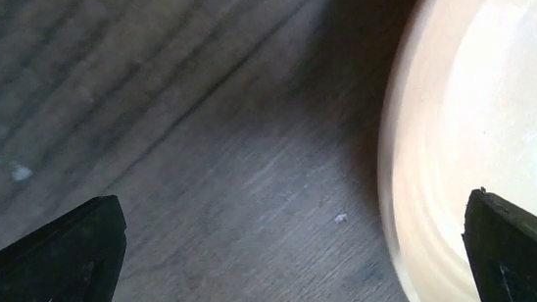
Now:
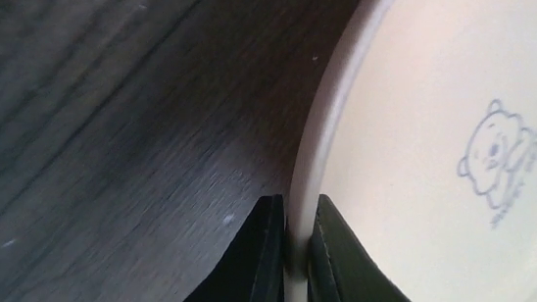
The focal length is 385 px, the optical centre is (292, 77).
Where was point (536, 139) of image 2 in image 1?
out of view
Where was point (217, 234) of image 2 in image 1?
[326, 231]
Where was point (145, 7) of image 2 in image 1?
out of view
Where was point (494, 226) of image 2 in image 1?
out of view
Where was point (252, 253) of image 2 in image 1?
on the gripper
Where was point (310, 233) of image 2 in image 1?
on the gripper
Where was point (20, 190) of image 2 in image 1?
[118, 175]
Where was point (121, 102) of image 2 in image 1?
[237, 83]
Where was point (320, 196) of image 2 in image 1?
on the gripper
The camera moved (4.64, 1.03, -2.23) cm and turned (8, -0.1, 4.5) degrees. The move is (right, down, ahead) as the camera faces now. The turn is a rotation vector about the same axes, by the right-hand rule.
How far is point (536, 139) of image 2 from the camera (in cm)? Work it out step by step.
Match in image 1: out of view, so can't triangulate
Depth ≈ 15.5 cm
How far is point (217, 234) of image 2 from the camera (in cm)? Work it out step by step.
Match in image 1: (326, 231)
Lens distortion: small
Without the rotation = (326, 231) rotated by (-8, 0.1, -4.5) degrees = (344, 294)
Shift in x = 344 − 217 = 127 px
Pixels from centre = 344 − 292 = 52 px
Depth = (focal length × move right − pixels from centre × move ahead) ÷ shift = (385 × 4.64 − 52 × (-2.23)) ÷ 127 = (1786.4 − (-115.96)) ÷ 127 = 1902.36 ÷ 127 = 15.0 cm
